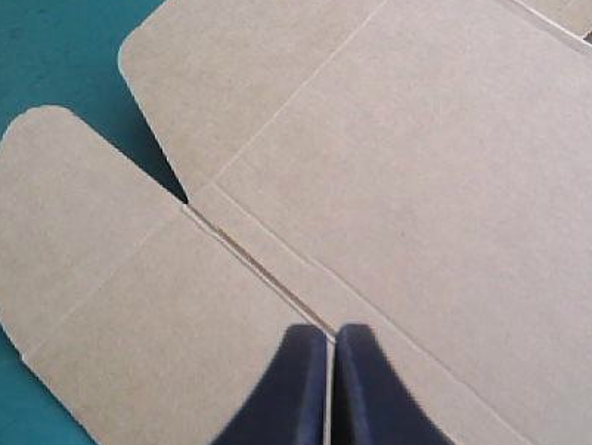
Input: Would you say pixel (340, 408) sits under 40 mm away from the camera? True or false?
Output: false
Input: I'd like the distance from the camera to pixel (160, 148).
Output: 401 mm
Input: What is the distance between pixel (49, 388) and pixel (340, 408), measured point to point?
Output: 262 mm
